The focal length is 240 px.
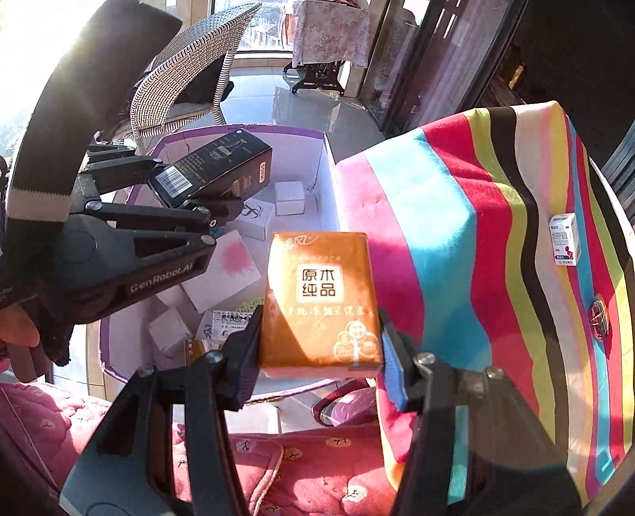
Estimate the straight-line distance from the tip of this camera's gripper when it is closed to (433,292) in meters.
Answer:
0.075

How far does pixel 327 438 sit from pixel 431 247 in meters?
0.189

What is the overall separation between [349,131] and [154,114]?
3.728 feet

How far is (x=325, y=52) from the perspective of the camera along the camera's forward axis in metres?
1.208

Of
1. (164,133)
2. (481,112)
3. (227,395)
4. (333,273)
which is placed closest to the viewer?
(227,395)

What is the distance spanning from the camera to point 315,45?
44.98 inches

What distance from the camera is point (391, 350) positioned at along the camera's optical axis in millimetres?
84

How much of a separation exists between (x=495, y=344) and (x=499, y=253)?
0.271ft

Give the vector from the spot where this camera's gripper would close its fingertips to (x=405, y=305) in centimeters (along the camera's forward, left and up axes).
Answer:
(1.8, -5.2, -0.1)

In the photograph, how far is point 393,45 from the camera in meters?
1.164

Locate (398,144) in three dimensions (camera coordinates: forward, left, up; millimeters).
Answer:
(205, -71, 95)

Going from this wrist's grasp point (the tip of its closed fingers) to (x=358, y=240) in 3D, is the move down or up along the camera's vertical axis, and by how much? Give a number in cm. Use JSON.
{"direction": "up", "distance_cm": 4.0}

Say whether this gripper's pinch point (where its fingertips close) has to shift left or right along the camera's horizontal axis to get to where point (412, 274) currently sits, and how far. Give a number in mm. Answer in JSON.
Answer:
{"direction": "right", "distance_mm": 59}

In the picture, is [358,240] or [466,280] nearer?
[358,240]

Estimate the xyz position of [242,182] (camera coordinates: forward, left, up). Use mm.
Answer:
(159, 55, 45)

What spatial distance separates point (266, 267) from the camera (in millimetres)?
316

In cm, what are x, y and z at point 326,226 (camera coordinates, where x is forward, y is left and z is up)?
(33.5, -0.6, 2.9)

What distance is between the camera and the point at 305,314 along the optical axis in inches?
3.93

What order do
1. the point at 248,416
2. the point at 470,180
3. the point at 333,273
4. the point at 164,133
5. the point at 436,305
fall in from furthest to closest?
the point at 164,133 > the point at 248,416 > the point at 470,180 > the point at 436,305 > the point at 333,273

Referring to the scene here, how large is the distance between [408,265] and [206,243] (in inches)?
4.93

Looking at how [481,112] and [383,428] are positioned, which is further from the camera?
[481,112]

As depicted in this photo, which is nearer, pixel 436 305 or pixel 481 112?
pixel 436 305

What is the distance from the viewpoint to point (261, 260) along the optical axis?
0.319 m

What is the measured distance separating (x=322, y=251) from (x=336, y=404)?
51.1 cm

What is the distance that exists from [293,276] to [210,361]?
0.179ft

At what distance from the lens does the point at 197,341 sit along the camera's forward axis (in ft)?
0.707

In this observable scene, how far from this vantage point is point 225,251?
10.58 inches
